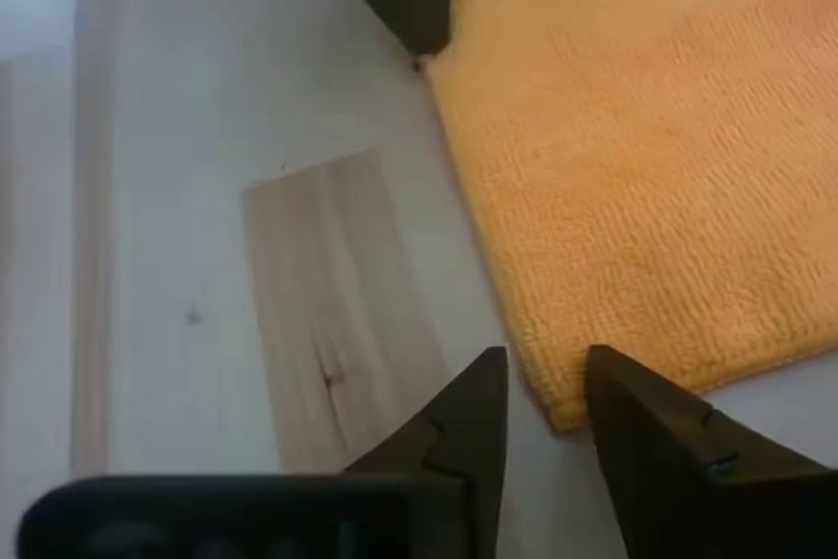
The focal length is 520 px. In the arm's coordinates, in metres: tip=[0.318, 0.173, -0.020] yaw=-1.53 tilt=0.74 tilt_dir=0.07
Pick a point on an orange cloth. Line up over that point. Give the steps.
Orange cloth: at (727, 143)
Going straight down, the gripper lands at: (548, 363)
Error right in the image ≈ 0.047 m
Error up in the image ≈ 0.055 m
Image right, in the arm's axes = (cos(yaw), sin(yaw)) = (cos(-1.53), sin(-1.53)) = (0.041, -0.999)
Image up, in the arm's axes = (-sin(yaw), cos(yaw)) = (0.999, 0.041)
Move = error right × image right + error up × image up = 0.047 × (0.041, -0.999) + 0.055 × (0.999, 0.041) = (0.057, -0.045) m
Target = tip + move = (0.318, 0.173) + (0.057, -0.045) = (0.375, 0.128) m
Length of the move = √(0.057² + (-0.045)²) = 0.073 m
Lined up before moving (within 0.02 m)? 0.073 ≥ 0.02, so no
